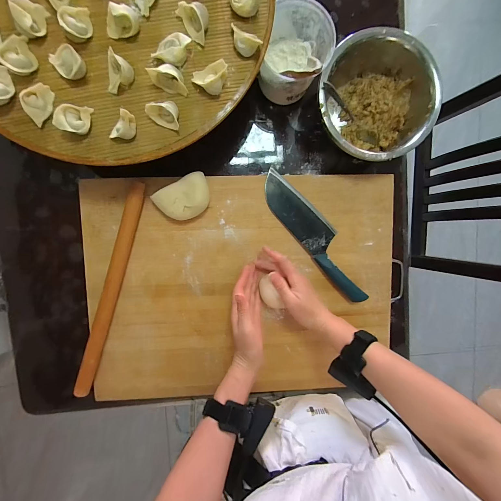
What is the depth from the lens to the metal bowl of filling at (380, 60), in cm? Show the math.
Edge pixels: (380, 26), (380, 161)
True span across the line of sight ≈ 23.7 cm
Span in pixels = 161 − 26 = 135 px
Focal length ≈ 260 px
Depth = focal length × true span ÷ span in pixels = 260 × 23.7 ÷ 135 = 45.6 cm
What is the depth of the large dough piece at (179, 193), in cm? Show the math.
Edge pixels: (154, 205), (205, 177)
True span across the line of sight ≈ 10.0 cm
Span in pixels = √((205 − 154)² + (205 − 177)²) = 58 px
Depth = focal length × true span ÷ span in pixels = 260 × 10.0 ÷ 58 = 44.8 cm
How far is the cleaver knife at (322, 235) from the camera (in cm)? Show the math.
Edge pixels: (266, 177), (368, 298)
True span across the line of sight ≈ 29.1 cm
Span in pixels = √((368 − 266)² + (298 − 177)²) = 158 px
Depth = focal length × true span ÷ span in pixels = 260 × 29.1 ÷ 158 = 47.9 cm
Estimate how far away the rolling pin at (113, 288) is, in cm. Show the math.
Edge pixels: (140, 182), (81, 397)
True span across the line of sight ≈ 38.8 cm
Span in pixels = √((140 − 81)² + (397 − 182)²) = 223 px
Depth = focal length × true span ÷ span in pixels = 260 × 38.8 ÷ 223 = 45.2 cm
